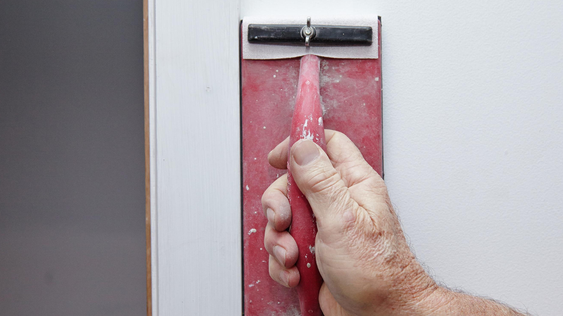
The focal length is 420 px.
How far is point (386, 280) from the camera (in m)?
0.222
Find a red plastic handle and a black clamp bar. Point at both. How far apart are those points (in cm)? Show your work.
Red plastic handle: pixel (301, 206), depth: about 24.1 cm
Black clamp bar: pixel (311, 35), depth: about 27.9 cm
Gap across the image: about 11.6 cm
Depth gap = 27.9 - 24.1 = 3.8 cm
Straight-line distance = sqrt(gap across the image^2 + depth gap^2) = sqrt(11.6^2 + 3.8^2) = 12.2 cm
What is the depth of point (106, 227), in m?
0.389
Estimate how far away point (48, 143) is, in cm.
38.8
